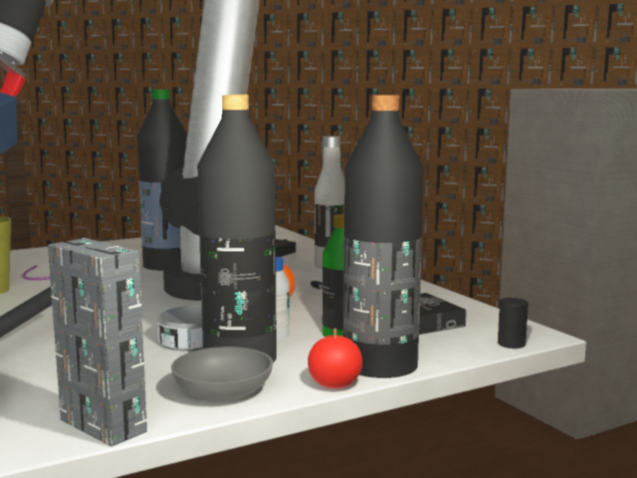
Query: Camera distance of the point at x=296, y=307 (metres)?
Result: 1.12 meters
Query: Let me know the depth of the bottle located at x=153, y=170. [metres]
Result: 1.30 meters
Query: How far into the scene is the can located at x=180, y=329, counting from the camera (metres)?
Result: 0.93 meters
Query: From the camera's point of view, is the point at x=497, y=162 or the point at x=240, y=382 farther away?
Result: the point at x=497, y=162
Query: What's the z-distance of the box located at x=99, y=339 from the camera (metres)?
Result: 0.68 meters
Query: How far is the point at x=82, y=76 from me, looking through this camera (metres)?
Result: 3.87 meters
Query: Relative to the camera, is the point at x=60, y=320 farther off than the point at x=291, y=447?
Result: no
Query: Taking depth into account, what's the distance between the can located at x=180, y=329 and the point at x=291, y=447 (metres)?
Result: 1.76 meters
